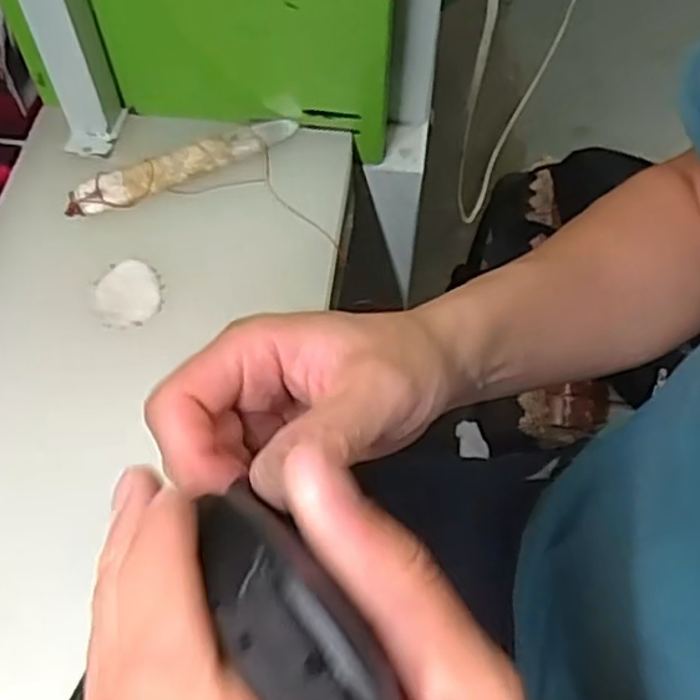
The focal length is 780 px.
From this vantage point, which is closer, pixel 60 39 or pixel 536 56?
pixel 60 39

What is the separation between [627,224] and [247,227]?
24.7cm

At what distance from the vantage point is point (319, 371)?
294mm

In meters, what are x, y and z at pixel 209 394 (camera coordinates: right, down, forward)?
(-0.050, 0.016, 0.280)

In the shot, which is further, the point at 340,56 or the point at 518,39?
the point at 518,39

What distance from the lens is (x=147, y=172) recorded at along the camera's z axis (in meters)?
0.536

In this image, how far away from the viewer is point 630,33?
1.858 metres

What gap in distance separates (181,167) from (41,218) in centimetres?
10.0

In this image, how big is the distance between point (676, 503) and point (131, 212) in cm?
37.9

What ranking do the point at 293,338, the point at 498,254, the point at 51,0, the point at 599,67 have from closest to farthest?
1. the point at 293,338
2. the point at 51,0
3. the point at 498,254
4. the point at 599,67

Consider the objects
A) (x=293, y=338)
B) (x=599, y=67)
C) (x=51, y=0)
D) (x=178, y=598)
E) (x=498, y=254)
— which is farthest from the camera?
(x=599, y=67)

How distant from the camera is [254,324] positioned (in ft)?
0.977

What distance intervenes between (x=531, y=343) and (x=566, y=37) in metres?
1.577

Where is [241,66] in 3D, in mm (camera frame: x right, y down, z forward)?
(-75, -194, 528)

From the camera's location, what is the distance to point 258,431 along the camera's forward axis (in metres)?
0.315

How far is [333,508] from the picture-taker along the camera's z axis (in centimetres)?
16.8

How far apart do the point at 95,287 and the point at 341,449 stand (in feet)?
0.998

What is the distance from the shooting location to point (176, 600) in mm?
155

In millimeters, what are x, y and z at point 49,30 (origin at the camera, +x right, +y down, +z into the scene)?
(-194, -206, 497)

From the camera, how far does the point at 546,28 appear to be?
1.797m

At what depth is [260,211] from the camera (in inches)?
20.82

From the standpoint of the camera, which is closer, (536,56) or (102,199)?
(102,199)

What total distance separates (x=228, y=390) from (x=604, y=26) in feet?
5.902
